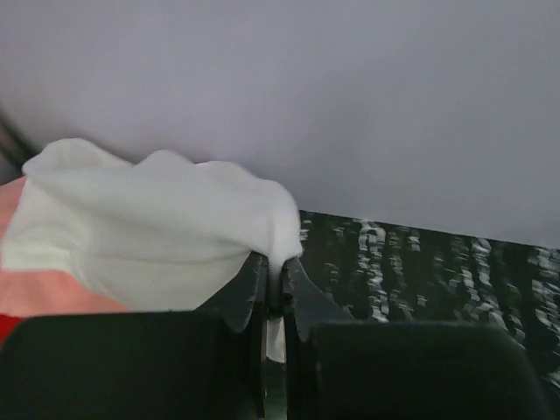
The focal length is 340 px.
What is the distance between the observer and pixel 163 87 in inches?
14.03

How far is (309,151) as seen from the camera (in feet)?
1.438

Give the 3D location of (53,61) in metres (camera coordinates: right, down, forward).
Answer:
(-0.228, -0.152, 0.338)

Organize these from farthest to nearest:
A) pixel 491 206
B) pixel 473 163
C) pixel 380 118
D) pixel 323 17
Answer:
pixel 491 206 → pixel 473 163 → pixel 380 118 → pixel 323 17

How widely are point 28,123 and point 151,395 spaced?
0.536 meters

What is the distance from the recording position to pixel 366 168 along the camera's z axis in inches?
18.11

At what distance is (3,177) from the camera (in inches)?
18.35

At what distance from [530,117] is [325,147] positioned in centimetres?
21.5

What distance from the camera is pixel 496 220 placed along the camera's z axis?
0.567 m

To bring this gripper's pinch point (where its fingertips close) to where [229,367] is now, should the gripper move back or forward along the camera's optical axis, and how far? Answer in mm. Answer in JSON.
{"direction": "back", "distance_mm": 107}

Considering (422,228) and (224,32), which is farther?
(422,228)

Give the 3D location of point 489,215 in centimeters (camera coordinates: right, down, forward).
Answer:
(34.0, 0.4, 55.2)

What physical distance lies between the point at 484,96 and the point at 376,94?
0.332 feet

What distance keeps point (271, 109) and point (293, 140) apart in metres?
0.059

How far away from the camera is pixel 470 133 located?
1.228 ft

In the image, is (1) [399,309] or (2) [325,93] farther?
(1) [399,309]

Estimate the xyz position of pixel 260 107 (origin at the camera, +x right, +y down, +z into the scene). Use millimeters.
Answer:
(-23, -115, 371)

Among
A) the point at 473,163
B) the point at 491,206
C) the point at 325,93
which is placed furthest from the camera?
the point at 491,206

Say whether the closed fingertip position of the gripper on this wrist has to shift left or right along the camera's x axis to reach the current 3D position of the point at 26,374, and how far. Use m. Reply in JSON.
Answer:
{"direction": "left", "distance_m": 0.021}

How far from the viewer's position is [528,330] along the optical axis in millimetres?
572

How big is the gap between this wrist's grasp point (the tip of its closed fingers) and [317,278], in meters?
0.415

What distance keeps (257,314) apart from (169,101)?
351 mm

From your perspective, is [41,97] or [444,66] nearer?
[444,66]

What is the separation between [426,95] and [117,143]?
388mm

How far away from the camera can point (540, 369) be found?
0.547 metres

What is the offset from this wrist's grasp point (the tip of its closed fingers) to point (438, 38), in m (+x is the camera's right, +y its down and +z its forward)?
(0.130, -0.161, 0.125)

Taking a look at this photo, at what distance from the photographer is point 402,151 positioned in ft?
1.374
